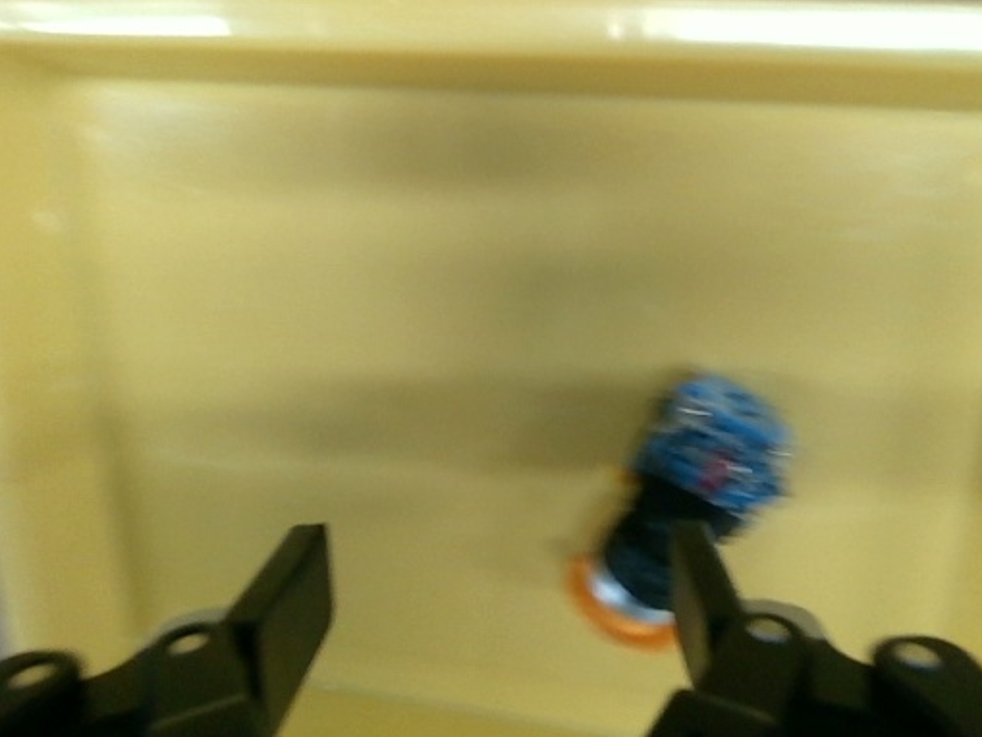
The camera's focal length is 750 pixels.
- Does the yellow tray at pixel x=365, y=263 appear on the right-hand side relative to the gripper? Reply YES or NO.
- NO
